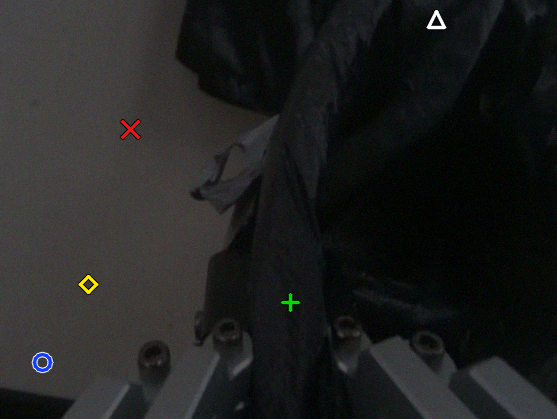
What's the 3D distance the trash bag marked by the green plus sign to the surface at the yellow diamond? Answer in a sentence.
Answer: A string stretched from the trash bag marked by the green plus sign to the surface at the yellow diamond would measure 40.2 centimeters.
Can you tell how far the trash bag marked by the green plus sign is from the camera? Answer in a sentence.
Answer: In camera coordinates, the trash bag marked by the green plus sign has a depth of 10.1 centimeters.
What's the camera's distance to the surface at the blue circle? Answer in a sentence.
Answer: From the viewpoint of this photo, the surface at the blue circle is 44.1 centimeters away.
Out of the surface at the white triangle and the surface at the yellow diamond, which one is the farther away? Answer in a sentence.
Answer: Of the surface at the white triangle and the surface at the yellow diamond, the one farther from the camera is the surface at the yellow diamond.
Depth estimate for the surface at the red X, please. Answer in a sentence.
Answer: The range from the camera to the surface at the red X is 38.9 centimeters.
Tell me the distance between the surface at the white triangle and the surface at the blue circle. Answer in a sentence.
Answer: The real-world distance between the surface at the white triangle and the surface at the blue circle is approximately 49.8 centimeters.
